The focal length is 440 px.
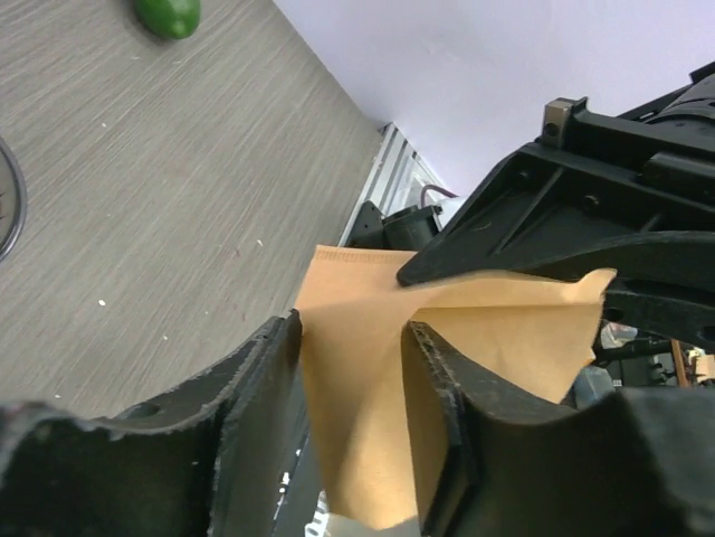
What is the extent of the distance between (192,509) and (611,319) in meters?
0.17

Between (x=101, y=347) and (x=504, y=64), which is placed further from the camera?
(x=504, y=64)

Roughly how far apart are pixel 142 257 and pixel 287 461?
0.26m

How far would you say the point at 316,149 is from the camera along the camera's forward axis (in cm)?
63.5

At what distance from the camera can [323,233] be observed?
59.8 cm

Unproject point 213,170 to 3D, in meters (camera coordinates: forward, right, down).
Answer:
(0.494, -0.163, -0.113)

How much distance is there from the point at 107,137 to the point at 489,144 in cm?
61.9

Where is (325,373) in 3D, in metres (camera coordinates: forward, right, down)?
(0.149, -0.011, 0.035)

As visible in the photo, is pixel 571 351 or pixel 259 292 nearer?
pixel 571 351

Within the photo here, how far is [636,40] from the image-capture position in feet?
2.00

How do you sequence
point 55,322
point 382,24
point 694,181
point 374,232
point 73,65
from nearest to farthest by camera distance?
1. point 694,181
2. point 55,322
3. point 73,65
4. point 374,232
5. point 382,24

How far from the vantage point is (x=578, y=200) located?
173 mm

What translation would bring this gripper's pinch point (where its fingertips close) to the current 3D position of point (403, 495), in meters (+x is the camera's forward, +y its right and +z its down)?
(0.001, 0.019, 0.059)

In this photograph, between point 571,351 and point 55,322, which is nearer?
point 571,351

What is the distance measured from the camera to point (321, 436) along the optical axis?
0.15 m

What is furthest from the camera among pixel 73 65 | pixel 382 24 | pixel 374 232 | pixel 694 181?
pixel 382 24

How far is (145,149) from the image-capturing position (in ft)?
1.44

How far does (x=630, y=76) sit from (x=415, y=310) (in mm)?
702

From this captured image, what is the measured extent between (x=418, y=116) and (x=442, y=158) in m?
0.10

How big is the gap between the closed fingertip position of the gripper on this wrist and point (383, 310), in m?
0.01

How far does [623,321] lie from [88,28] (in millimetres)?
522

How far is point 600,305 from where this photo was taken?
0.529ft

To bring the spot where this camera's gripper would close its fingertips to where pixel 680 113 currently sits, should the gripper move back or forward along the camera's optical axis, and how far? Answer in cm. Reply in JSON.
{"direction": "forward", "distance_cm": 3.6}

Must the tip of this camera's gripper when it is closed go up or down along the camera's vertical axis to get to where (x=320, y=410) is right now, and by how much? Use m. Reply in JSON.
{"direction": "down", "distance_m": 0.030}

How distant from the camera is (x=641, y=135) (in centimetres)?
16.1

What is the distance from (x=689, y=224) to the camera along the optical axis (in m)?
0.15

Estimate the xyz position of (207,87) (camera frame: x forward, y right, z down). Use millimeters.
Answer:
(519, -180, -217)
